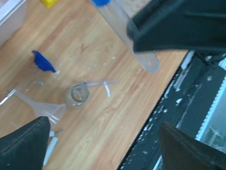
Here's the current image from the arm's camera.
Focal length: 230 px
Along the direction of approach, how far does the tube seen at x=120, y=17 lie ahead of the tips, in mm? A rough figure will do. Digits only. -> 35
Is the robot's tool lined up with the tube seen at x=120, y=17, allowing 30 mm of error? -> no
